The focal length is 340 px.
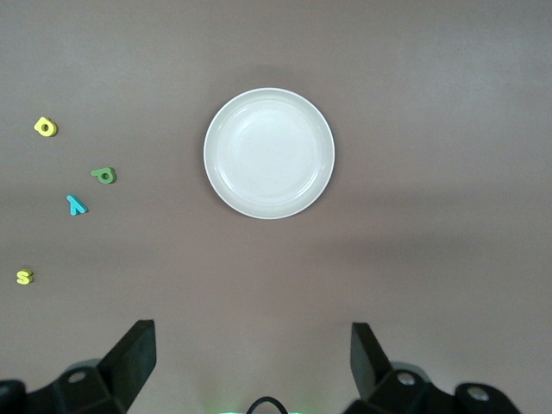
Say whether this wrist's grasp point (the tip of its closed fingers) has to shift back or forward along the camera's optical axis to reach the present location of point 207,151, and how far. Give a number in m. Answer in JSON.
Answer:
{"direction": "forward", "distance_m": 0.340}

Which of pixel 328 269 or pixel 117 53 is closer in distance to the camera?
pixel 117 53

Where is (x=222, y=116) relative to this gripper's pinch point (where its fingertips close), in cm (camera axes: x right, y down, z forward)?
(-7.2, -19.5, 32.8)

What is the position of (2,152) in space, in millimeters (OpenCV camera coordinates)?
(-429, -87, 514)

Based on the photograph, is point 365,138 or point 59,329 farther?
point 59,329

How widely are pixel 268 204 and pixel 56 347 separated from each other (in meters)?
0.474

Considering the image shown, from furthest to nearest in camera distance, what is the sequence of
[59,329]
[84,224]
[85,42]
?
[59,329], [84,224], [85,42]

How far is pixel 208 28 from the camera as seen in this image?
0.480 metres

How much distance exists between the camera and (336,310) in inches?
23.68

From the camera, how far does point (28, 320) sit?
589 mm

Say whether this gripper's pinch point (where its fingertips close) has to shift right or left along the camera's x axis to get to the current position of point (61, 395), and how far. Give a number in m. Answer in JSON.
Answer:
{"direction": "left", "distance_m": 0.052}

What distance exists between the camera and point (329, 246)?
0.570 metres

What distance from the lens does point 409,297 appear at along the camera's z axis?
599 mm

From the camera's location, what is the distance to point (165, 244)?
1.844ft

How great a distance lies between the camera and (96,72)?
1.607ft

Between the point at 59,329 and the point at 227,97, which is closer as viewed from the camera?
the point at 227,97

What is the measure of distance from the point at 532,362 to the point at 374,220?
1.441 feet

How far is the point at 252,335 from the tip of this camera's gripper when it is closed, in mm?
479

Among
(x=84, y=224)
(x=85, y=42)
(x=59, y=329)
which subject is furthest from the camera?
(x=59, y=329)

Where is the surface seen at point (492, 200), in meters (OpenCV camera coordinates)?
(0.363, -0.013, 0.559)

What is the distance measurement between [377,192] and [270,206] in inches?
6.99

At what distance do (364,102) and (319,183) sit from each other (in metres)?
0.142

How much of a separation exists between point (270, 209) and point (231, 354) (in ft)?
0.963

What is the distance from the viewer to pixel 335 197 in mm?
550

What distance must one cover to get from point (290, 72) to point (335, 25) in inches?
3.62

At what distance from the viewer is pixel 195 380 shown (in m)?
0.632

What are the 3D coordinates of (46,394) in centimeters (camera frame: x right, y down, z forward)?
(-7.1, 5.7, 10.2)
